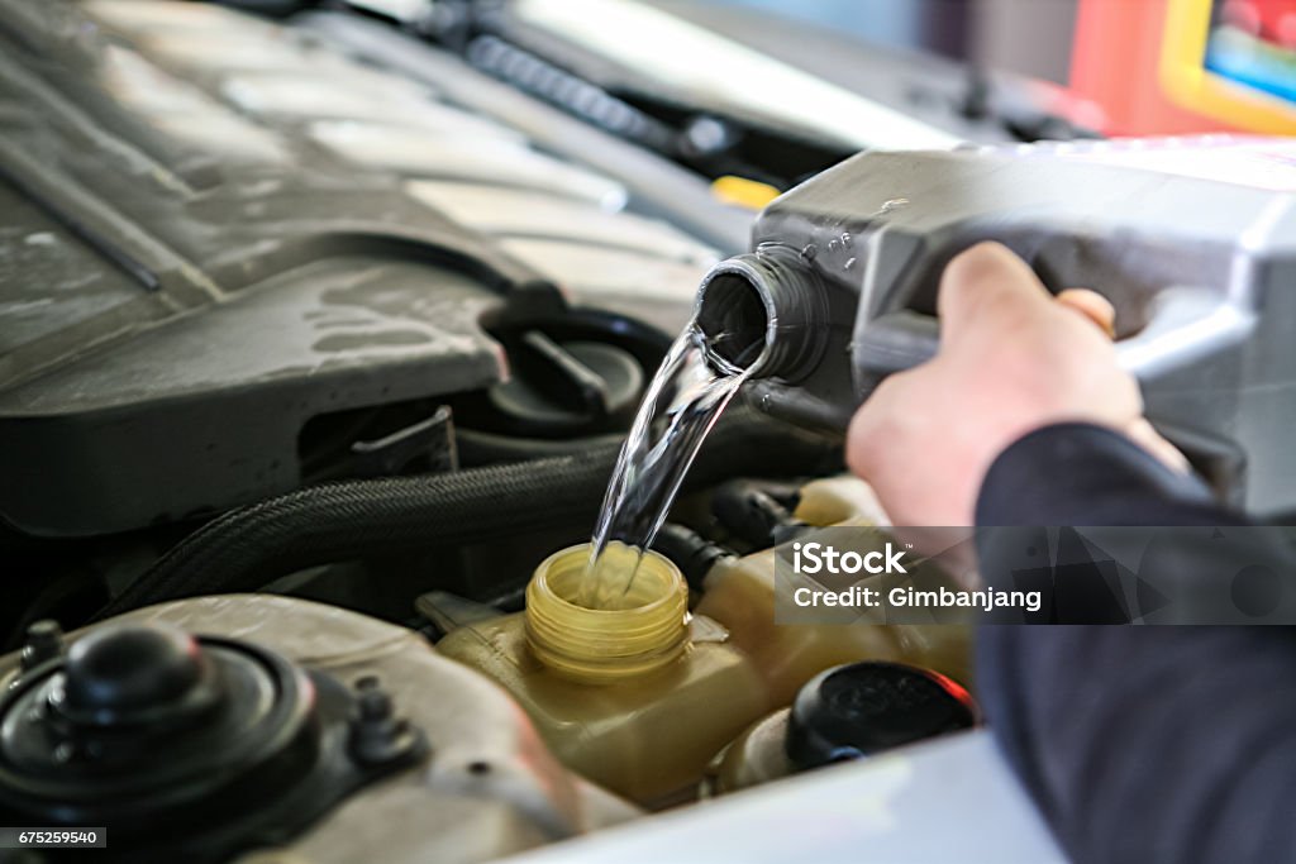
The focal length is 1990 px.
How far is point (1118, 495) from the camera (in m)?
0.555
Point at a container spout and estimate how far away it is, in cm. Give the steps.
Pixel: (762, 315)
Opposite edges: (710, 271), (816, 362)
Span in the image = √((816 - 710)² + (362 - 271)²) = 140 px
Physical span ≈ 4.9 cm
Distance = focal length · physical span / span in the image = 1990 · 4.9 / 140 = 69.7 cm
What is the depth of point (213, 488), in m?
0.780
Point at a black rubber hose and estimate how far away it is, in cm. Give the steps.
Pixel: (438, 509)
Opposite edges: (96, 617), (838, 447)
Span in the image = √((838 - 96)² + (617 - 447)²) = 761 px
Physical span ≈ 29.7 cm
Distance = focal length · physical span / span in the image = 1990 · 29.7 / 761 = 77.7 cm
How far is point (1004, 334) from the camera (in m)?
0.602
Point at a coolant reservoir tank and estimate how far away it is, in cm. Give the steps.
Pixel: (618, 678)
Opposite edges: (466, 626), (741, 730)
Span in the image = √((741 - 466)² + (730 - 626)²) = 294 px
Physical span ≈ 10.2 cm
Distance = focal length · physical span / span in the image = 1990 · 10.2 / 294 = 69.0 cm
